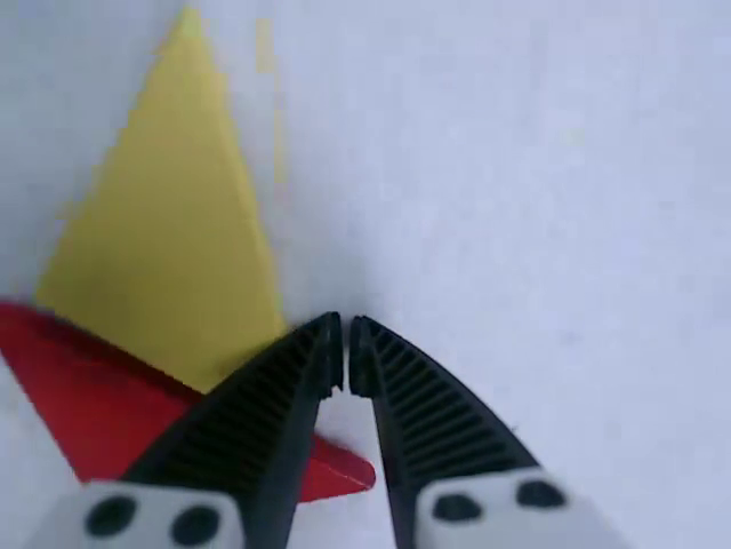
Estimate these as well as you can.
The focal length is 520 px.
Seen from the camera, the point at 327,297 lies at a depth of 11.8 cm.
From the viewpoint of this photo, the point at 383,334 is 10.9 cm away.
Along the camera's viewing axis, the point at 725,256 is 11.1 cm out.
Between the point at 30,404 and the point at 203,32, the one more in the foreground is the point at 203,32.
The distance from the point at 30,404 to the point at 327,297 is 7.7 cm.
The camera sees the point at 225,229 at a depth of 10.9 cm.
